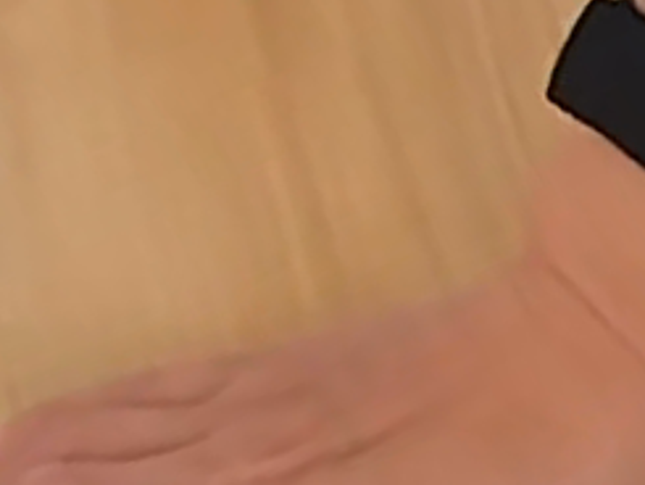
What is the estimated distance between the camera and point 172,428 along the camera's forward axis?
284mm

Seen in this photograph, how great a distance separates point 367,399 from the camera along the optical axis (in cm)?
28.1

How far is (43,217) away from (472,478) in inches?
5.19

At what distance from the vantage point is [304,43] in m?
0.37

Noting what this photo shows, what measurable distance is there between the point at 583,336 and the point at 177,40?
0.15 m

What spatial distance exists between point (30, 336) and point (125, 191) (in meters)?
0.04

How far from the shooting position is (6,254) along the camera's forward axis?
348 mm

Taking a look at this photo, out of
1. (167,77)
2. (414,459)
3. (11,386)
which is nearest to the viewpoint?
(414,459)

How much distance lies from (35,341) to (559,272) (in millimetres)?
115

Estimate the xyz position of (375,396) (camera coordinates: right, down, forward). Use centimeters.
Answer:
(1.0, 2.8, 28.1)

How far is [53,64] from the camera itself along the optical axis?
0.38 meters

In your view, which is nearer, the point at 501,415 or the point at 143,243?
the point at 501,415

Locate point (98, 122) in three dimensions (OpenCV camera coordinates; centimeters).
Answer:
(-5.2, -2.8, 36.5)

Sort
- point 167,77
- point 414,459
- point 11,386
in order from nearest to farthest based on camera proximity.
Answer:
point 414,459 < point 11,386 < point 167,77

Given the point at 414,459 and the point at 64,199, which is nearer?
the point at 414,459

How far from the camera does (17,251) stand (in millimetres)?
348

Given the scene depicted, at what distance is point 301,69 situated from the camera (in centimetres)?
36.7

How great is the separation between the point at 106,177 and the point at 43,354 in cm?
4.7

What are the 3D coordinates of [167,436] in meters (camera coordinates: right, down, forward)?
(-0.028, 0.035, 0.282)

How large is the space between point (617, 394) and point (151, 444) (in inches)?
3.28

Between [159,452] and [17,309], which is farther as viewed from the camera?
[17,309]

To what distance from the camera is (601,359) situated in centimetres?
27.0

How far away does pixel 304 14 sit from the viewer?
0.38 m
